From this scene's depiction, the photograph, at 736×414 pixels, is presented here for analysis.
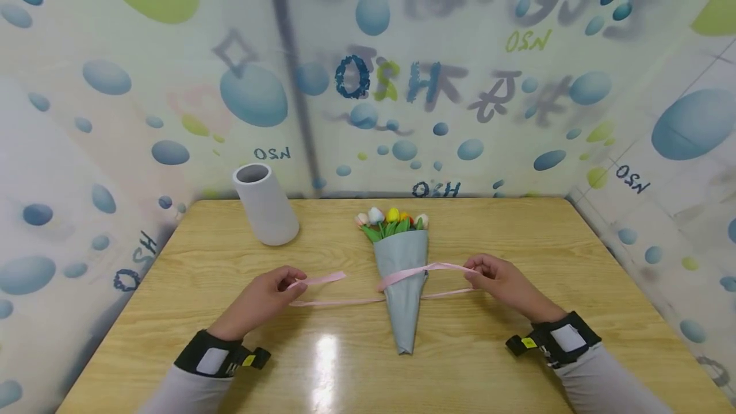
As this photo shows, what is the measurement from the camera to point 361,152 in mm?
645

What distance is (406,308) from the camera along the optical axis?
0.481 metres

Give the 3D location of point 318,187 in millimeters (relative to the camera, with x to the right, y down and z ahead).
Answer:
(-142, -55, 705)

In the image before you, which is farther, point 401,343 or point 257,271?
point 257,271

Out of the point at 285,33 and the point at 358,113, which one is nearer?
the point at 285,33

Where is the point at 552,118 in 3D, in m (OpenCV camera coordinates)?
(0.370, -0.201, 0.566)

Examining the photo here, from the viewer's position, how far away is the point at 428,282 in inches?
21.67

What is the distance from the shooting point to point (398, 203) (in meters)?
0.732

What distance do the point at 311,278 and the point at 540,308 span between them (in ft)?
1.314

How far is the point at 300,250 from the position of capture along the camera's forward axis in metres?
0.601

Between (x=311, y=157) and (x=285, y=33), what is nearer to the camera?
(x=285, y=33)

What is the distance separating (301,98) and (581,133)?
1.910 feet

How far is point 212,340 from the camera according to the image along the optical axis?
355 mm

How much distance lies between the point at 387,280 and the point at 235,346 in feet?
0.870

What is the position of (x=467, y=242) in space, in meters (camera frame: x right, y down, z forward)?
(0.216, 0.092, 0.630)

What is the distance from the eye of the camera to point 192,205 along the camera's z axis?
0.694 meters

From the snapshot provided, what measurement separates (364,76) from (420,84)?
107mm

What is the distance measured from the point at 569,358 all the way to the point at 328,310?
0.377m

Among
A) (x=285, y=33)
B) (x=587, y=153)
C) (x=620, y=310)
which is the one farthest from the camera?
(x=587, y=153)

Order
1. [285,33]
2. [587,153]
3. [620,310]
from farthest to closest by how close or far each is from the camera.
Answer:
[587,153] → [620,310] → [285,33]

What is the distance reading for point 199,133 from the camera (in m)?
0.578

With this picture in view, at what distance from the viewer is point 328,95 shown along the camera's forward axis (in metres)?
0.529

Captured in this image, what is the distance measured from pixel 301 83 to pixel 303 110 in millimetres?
57
